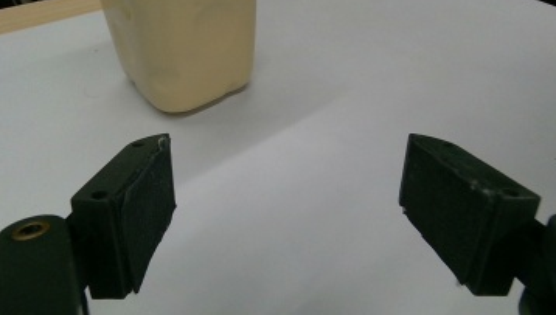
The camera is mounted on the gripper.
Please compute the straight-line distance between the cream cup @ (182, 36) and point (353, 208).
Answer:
~14 centimeters
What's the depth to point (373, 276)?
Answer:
~18 centimeters
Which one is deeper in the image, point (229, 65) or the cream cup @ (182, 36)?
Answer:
point (229, 65)
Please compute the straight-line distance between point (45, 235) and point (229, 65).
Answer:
~19 centimeters
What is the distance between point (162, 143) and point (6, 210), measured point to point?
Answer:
~15 centimeters
